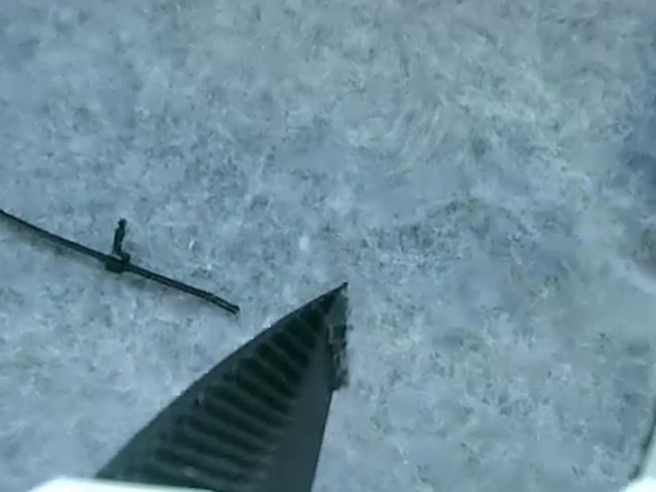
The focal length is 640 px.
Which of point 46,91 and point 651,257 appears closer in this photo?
point 651,257

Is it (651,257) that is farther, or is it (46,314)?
(46,314)

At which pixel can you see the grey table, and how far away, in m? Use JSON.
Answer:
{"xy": [197, 43], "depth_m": 0.165}

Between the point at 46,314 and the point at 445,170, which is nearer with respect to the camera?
the point at 445,170

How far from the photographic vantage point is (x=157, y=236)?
171 millimetres

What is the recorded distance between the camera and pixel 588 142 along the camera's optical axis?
0.476ft

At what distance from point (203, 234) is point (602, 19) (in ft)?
0.363

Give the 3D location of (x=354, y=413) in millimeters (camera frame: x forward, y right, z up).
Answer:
(162, 7, -42)

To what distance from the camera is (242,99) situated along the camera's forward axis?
163 millimetres

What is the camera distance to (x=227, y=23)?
0.163 metres

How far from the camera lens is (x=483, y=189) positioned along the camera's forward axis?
151mm

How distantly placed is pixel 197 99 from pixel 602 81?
0.100 m

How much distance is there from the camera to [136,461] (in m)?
0.088

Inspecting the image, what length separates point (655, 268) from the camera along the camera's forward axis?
0.144 m

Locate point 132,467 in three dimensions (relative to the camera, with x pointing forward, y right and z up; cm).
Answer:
(8.7, -2.5, -2.9)

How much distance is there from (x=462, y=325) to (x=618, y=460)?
0.154ft

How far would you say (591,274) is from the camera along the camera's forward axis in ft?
0.482

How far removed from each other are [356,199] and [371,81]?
0.029 metres
